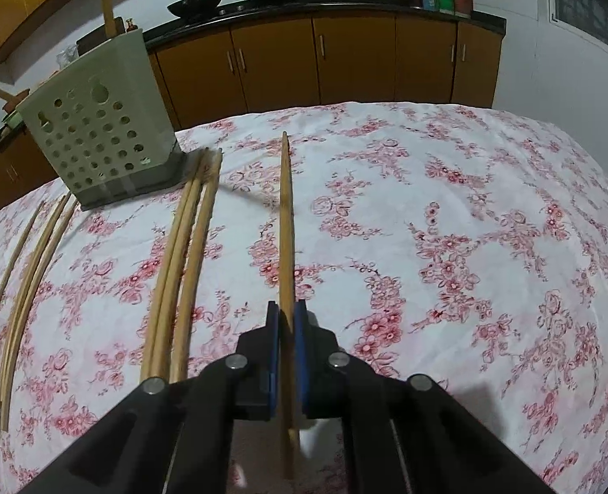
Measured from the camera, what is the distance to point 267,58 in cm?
101.5

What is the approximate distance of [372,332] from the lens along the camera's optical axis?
123mm

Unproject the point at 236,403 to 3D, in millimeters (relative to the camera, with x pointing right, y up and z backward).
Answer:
(-18, -43, -63)

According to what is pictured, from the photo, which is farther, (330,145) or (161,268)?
(330,145)

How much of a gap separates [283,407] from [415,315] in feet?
0.257

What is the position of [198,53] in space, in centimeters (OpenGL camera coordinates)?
(-47.6, 90.5, -92.9)

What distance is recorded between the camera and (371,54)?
1034mm

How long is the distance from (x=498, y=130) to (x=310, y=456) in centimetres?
39.2

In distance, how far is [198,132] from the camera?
27.6 centimetres

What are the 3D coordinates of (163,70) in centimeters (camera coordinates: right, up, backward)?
(-66.3, 86.0, -95.0)

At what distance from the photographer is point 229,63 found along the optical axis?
1.001 m

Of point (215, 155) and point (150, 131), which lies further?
point (215, 155)

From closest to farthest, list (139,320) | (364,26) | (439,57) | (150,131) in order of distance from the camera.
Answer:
(139,320), (150,131), (364,26), (439,57)

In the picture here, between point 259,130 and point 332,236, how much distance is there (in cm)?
16.6

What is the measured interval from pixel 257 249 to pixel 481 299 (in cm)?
13.8

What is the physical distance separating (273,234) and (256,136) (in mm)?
138

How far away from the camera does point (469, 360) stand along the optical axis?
0.346 feet

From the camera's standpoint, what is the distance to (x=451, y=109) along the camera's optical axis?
0.954 ft

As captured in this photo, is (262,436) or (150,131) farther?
(150,131)

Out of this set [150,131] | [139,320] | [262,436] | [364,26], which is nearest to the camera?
[262,436]

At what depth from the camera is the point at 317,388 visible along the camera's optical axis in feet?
0.227

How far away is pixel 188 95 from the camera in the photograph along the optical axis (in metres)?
1.088

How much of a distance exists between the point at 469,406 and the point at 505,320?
54 millimetres
